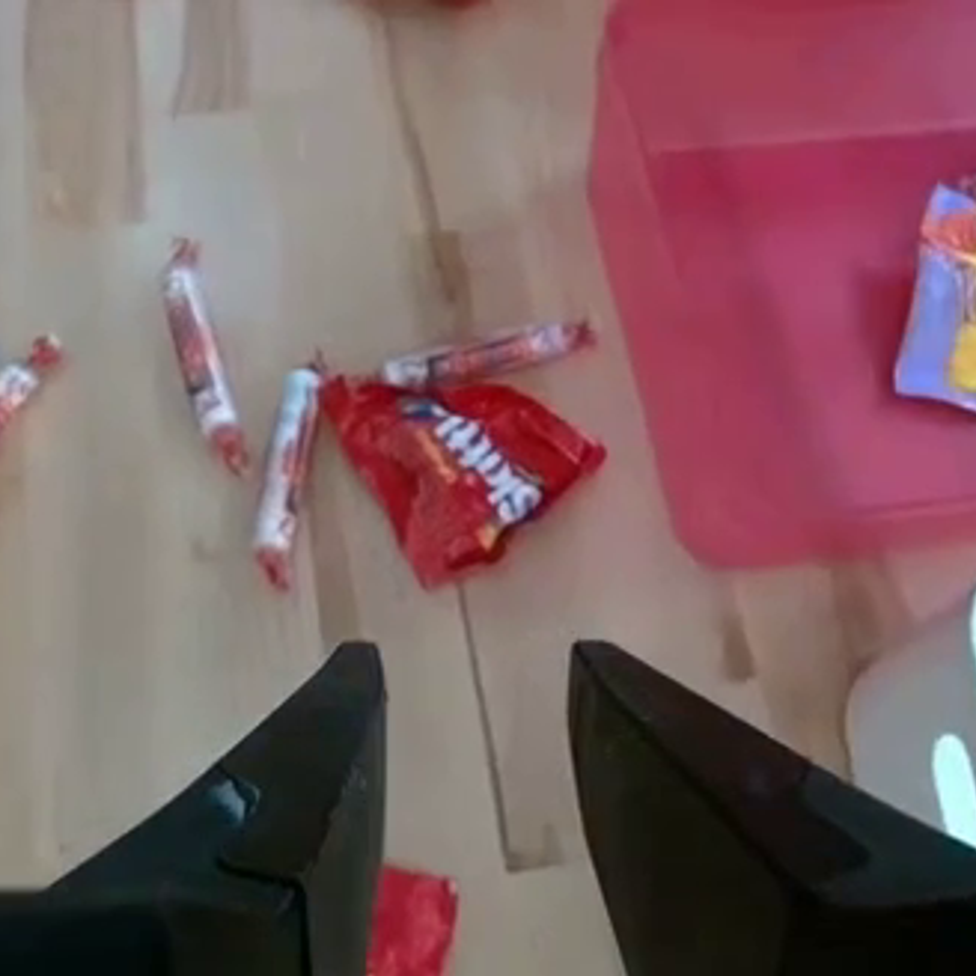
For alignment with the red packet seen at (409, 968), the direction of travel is left.
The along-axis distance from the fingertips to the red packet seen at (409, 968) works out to 11 cm.
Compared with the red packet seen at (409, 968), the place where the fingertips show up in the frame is higher.
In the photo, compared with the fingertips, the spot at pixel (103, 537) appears higher.
